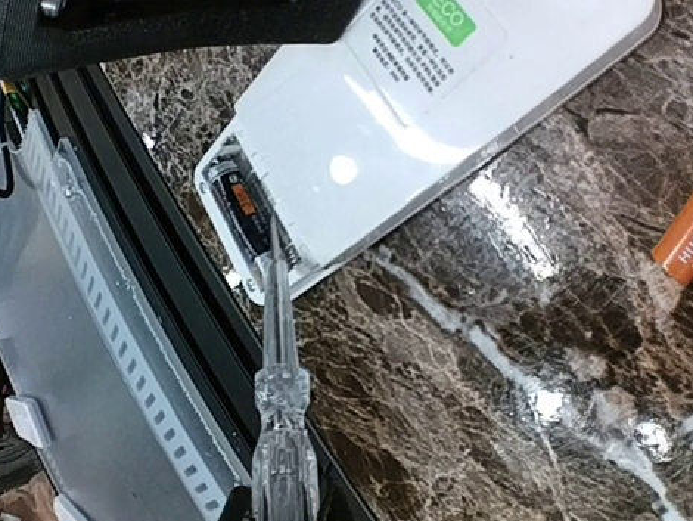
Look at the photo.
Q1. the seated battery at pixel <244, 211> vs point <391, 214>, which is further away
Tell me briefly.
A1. The seated battery at pixel <244, 211> is deeper.

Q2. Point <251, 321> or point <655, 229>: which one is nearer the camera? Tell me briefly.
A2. The nearer one is point <655, 229>.

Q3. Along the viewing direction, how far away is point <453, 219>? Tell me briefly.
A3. 123 millimeters from the camera.

